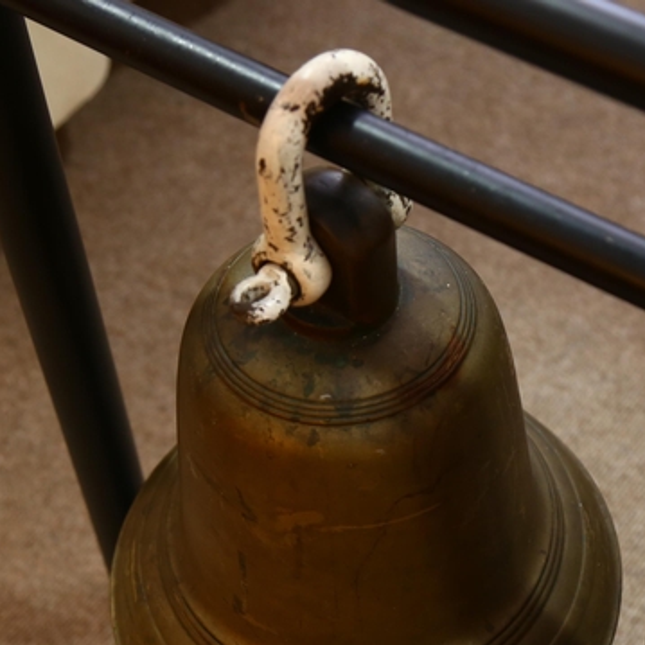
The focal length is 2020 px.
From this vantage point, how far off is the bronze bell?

102.7 centimeters

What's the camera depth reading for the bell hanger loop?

93.4 centimeters

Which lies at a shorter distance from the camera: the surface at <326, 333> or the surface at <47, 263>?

the surface at <326, 333>

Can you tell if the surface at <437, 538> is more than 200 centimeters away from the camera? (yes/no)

no

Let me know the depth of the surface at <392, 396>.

99.2 centimeters

